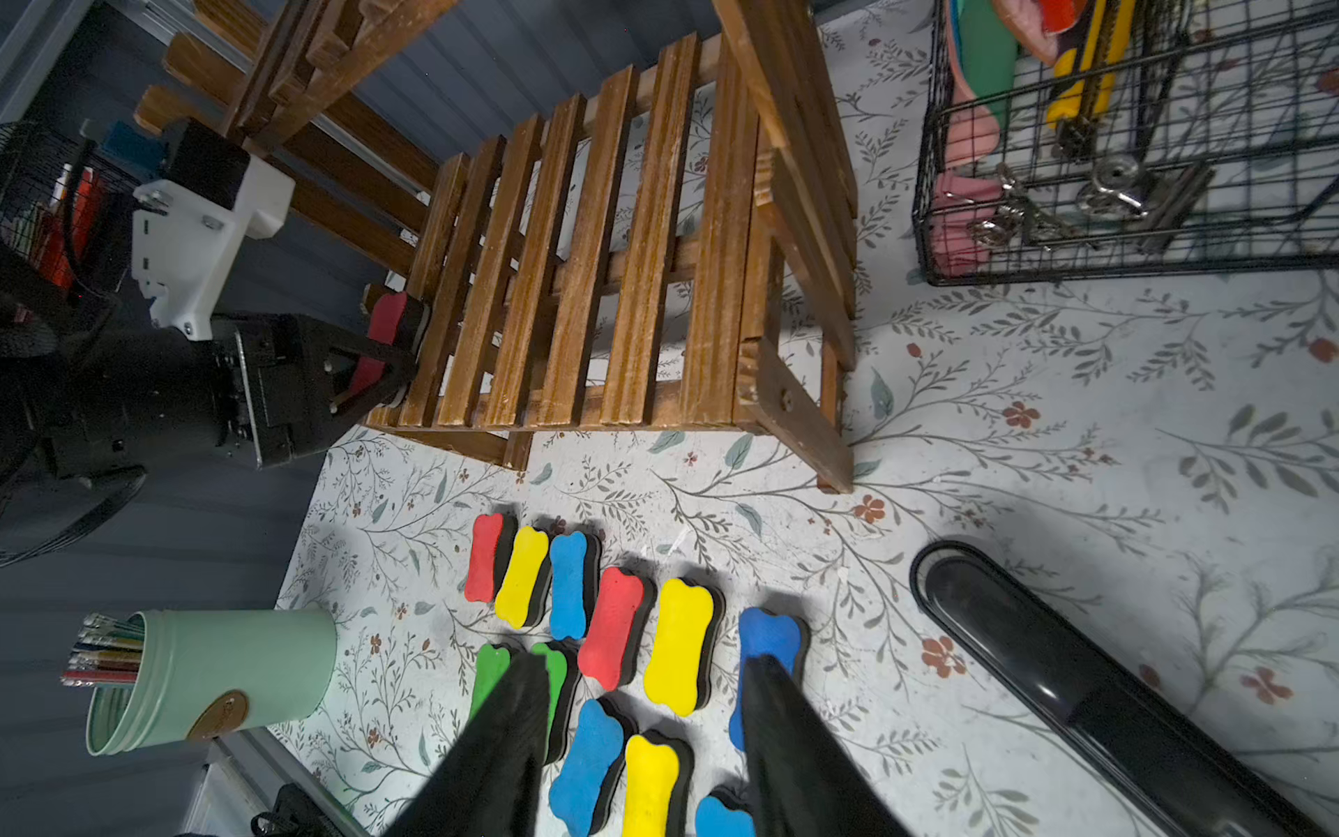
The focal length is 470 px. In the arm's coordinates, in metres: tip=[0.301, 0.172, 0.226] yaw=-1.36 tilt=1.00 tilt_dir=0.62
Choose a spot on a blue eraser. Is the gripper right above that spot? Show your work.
Blue eraser: pixel (583, 786)
Spot straight below the gripper: (852, 650)
Gap right in the picture ≈ -0.173 m
Gap up in the picture ≈ -0.077 m
Picture right, in the arm's axes = (cos(yaw), sin(yaw)) = (cos(-1.36), sin(-1.36)) = (0.209, -0.978)
Picture up, in the arm's axes = (-sin(yaw), cos(yaw)) = (0.978, 0.209)
Move = gap right × picture right + gap up × picture up = -0.173 × (0.209, -0.978) + (-0.077) × (0.978, 0.209) = (-0.111, 0.153) m
Goal = tip + move = (0.301, 0.172) + (-0.111, 0.153) = (0.190, 0.325) m
Length of the move = √((-0.111)² + 0.153²) = 0.189 m
Lined up (within 0.02 m)? 0.189 ≥ 0.02, so no
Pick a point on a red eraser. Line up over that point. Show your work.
Red eraser: pixel (607, 658)
Spot straight below the gripper: (852, 650)
Gap right in the picture ≈ -0.155 m
Gap up in the picture ≈ -0.007 m
Picture right, in the arm's axes = (cos(yaw), sin(yaw)) = (cos(-1.36), sin(-1.36)) = (0.209, -0.978)
Picture up, in the arm's axes = (-sin(yaw), cos(yaw)) = (0.978, 0.209)
Move = gap right × picture right + gap up × picture up = -0.155 × (0.209, -0.978) + (-0.007) × (0.978, 0.209) = (-0.039, 0.150) m
Goal = tip + move = (0.301, 0.172) + (-0.039, 0.150) = (0.262, 0.322) m
Length of the move = √((-0.039)² + 0.150²) = 0.155 m
Lined up to begin with (within 0.02 m)? 0.155 ≥ 0.02, so no
